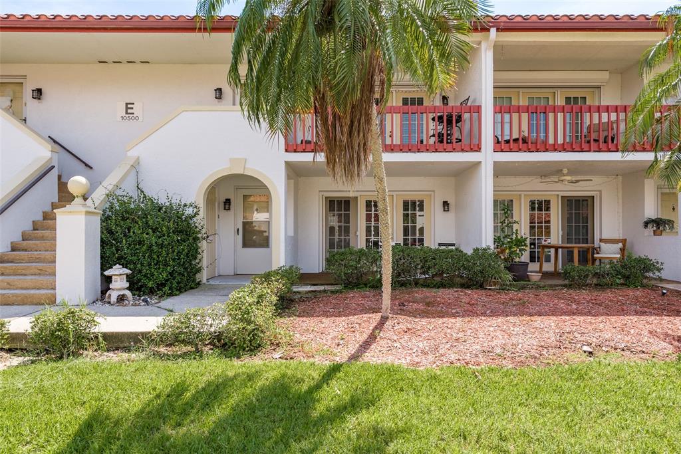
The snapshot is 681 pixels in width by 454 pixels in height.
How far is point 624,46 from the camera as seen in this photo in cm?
882

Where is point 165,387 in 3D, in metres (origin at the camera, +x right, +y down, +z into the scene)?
(-1.49, 1.37, 3.23)

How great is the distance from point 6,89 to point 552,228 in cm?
1547

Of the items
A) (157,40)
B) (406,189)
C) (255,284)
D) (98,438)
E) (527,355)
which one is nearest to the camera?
(98,438)

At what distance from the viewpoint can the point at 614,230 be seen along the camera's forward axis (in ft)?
34.8

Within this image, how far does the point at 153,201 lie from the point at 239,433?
636 centimetres

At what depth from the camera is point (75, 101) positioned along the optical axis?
9938 millimetres

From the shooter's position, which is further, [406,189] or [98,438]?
[406,189]

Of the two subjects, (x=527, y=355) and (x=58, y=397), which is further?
(x=527, y=355)

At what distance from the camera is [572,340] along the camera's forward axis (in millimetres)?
4363

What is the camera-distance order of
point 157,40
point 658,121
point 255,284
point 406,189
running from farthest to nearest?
point 406,189, point 157,40, point 658,121, point 255,284

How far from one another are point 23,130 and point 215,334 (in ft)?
23.1

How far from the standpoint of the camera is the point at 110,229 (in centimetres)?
692

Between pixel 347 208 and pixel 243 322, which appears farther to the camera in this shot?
pixel 347 208

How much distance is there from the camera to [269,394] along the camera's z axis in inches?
122

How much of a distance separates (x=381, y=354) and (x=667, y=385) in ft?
8.23

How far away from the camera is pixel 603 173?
1014 centimetres

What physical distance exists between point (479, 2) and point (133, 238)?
6503mm

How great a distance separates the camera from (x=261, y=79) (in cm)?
439

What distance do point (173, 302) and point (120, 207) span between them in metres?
2.25

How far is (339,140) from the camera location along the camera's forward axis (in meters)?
4.47

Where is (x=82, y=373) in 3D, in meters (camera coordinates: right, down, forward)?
(-2.41, 1.37, 3.53)

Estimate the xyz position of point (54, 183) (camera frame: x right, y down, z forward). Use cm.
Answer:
(-621, -94, 823)
